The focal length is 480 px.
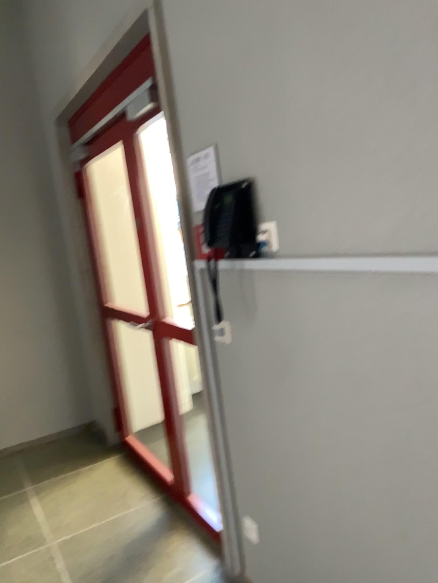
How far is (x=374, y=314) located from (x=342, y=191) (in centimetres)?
31

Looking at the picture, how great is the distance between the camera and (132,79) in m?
2.25

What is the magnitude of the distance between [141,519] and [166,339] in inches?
40.1

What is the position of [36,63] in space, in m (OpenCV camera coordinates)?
(-1.35, -1.66, 3.55)

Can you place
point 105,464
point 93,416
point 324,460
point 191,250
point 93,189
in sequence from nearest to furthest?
point 324,460 < point 191,250 < point 105,464 < point 93,189 < point 93,416

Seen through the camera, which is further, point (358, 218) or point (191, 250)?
point (191, 250)

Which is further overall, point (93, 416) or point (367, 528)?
point (93, 416)

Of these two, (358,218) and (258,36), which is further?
(258,36)

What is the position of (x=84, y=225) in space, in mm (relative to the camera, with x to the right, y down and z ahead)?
(-913, -434, 3254)

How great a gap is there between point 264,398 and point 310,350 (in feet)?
1.15

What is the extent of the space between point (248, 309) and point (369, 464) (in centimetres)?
63

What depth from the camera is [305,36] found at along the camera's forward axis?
1.19m

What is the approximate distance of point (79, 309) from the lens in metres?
3.94

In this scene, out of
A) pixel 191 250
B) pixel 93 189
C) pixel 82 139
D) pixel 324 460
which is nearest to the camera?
pixel 324 460

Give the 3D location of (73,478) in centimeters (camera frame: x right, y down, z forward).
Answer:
(-98, 126, 322)

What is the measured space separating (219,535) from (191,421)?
165 cm

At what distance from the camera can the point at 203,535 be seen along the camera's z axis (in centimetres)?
245

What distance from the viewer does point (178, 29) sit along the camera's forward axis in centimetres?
172

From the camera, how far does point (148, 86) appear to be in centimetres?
208

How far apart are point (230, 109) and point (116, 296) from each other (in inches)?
103

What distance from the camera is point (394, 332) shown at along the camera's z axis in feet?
3.69

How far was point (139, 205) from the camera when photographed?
2.50 metres

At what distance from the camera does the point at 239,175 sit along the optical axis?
157 cm
